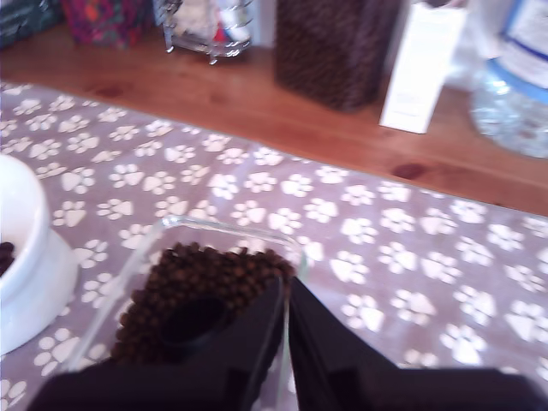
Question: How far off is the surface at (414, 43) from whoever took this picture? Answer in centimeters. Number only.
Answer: 41.5

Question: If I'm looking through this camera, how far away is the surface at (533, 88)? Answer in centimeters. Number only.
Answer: 40.3

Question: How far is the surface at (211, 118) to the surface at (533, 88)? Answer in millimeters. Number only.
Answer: 362

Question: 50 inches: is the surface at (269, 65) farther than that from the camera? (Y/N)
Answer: N

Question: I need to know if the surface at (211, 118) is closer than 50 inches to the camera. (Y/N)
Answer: Y

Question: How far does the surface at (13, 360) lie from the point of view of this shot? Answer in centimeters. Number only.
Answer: 27.2

